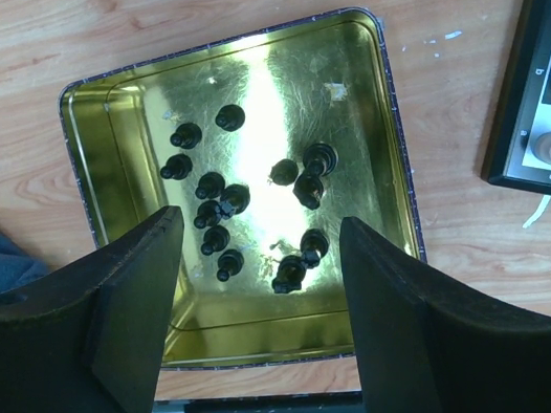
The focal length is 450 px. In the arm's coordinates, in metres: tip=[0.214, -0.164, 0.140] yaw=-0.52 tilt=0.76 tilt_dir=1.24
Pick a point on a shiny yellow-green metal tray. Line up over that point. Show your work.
Shiny yellow-green metal tray: at (301, 70)
Going straight down, the gripper lands at: (297, 174)
Error right in the picture ≈ 0.001 m
Error up in the picture ≈ 0.059 m
Picture right, in the arm's axes = (cos(yaw), sin(yaw)) = (cos(-0.52), sin(-0.52)) = (0.868, -0.497)
Picture up, in the arm's axes = (-sin(yaw), cos(yaw)) = (0.497, 0.868)
Move = error right × picture right + error up × picture up = 0.001 × (0.868, -0.497) + 0.059 × (0.497, 0.868) = (0.030, 0.051) m
Target = tip + move = (0.214, -0.164) + (0.030, 0.051) = (0.244, -0.113) m
Length of the move = √(0.030² + 0.051²) = 0.059 m
Lined up before the move (within 0.02 m)? 0.059 ≥ 0.02, so no
